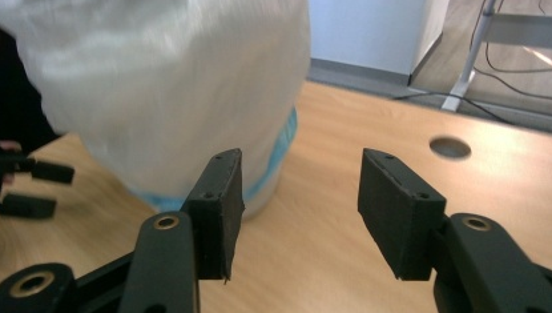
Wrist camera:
Which lies at the greater depth: point [165, 220] or point [418, 80]? Point [418, 80]
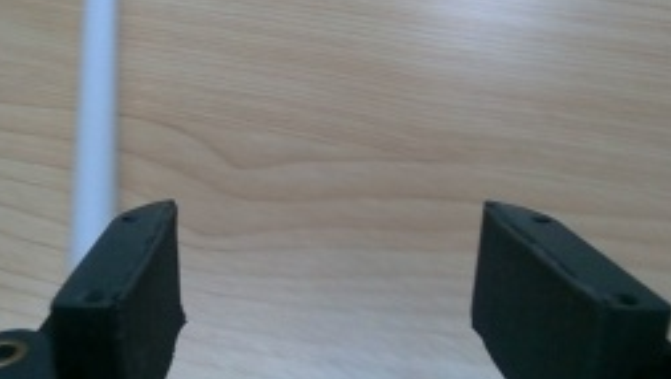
Which lies at the greater depth: point [224, 115] or point [354, 11]? Point [354, 11]
